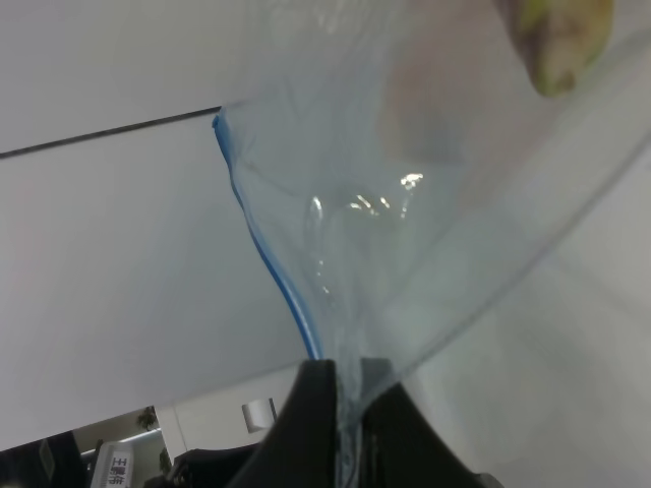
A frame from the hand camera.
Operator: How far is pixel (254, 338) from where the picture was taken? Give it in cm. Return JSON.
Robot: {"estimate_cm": 81.8}
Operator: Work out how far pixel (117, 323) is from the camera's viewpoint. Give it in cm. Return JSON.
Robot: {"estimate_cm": 75.3}
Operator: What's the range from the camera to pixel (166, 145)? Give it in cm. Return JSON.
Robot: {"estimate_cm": 69.2}
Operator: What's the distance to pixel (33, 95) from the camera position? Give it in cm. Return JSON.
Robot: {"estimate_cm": 62.8}
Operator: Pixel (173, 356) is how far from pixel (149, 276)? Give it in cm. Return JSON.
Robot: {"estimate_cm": 11.8}
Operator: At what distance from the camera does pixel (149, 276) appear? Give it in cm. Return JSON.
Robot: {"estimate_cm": 74.2}
